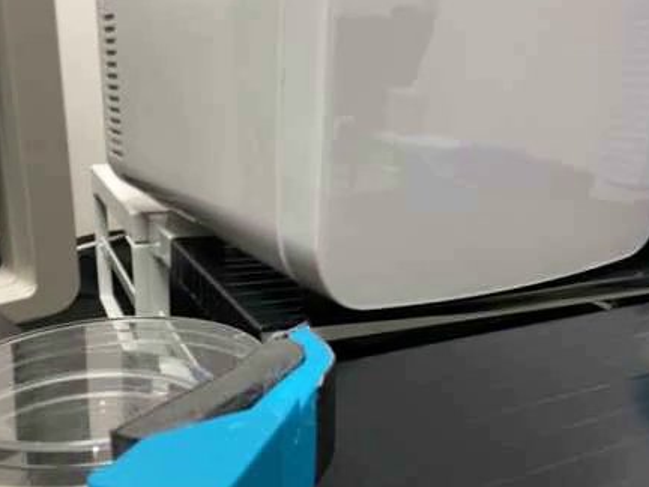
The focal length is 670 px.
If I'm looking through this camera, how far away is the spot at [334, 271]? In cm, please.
Approximately 29.7 cm.

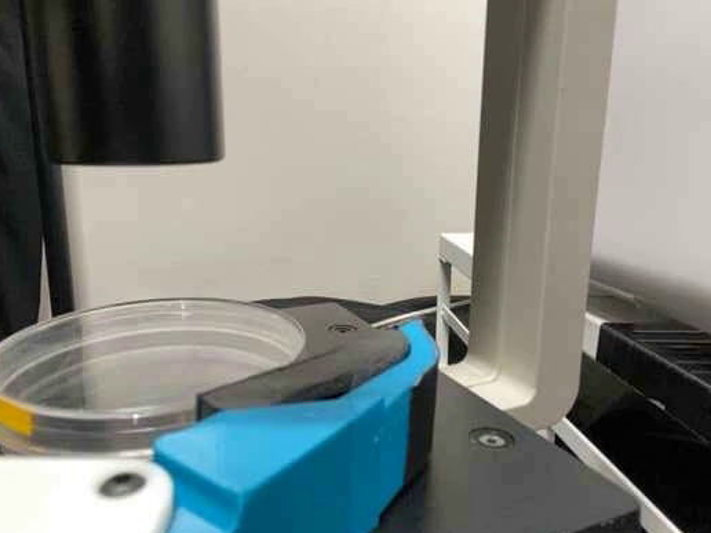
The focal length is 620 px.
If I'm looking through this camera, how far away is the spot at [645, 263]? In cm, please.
Approximately 31.4 cm.

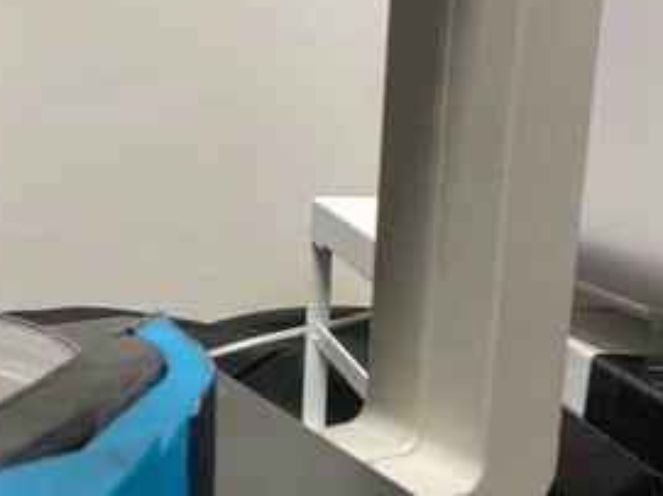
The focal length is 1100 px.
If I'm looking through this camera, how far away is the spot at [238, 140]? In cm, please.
Approximately 93.8 cm.

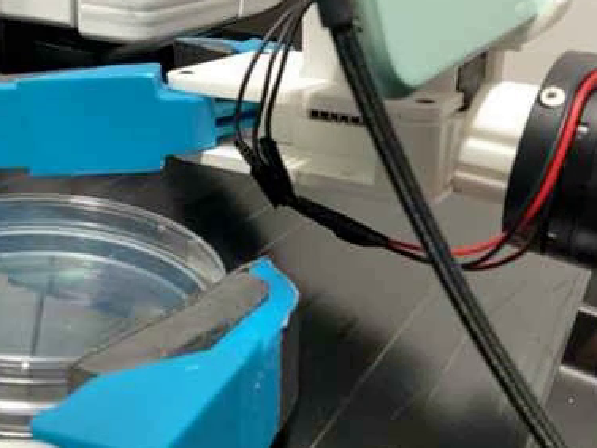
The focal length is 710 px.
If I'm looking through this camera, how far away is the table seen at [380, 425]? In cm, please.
Approximately 19.1 cm.

